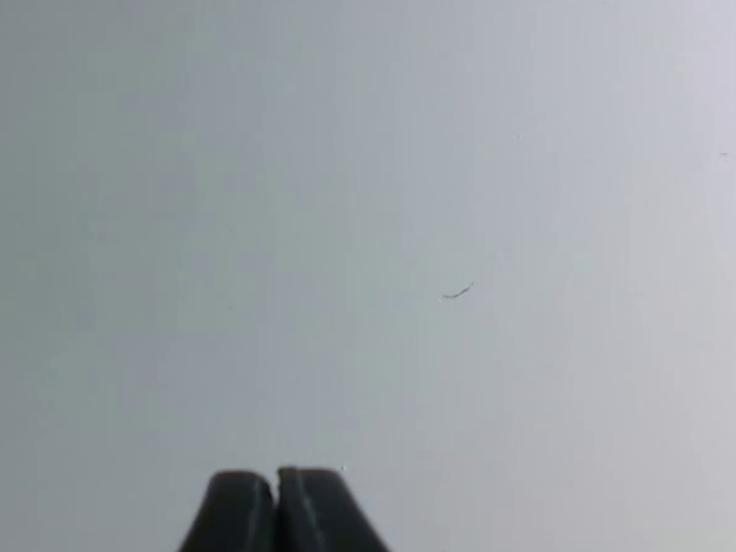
depth of pixel <50, 218> -> ~724 millimetres
Tell me how far into the scene pixel <368, 116> sits, measured from the camera. -> ~737 millimetres
Where along the depth axis is pixel <507, 352>, counting from the camera? -> ~742 millimetres
What depth does the camera see pixel <8, 95> at? -> ~720 millimetres
Distance of pixel <126, 543> from the lens? -> ~733 millimetres
How far would I have to move to get from pixel <269, 384> to pixel <277, 463> in a straight line? -> ~52 millimetres
Depth estimate for pixel <269, 384>, please. -> ~738 millimetres
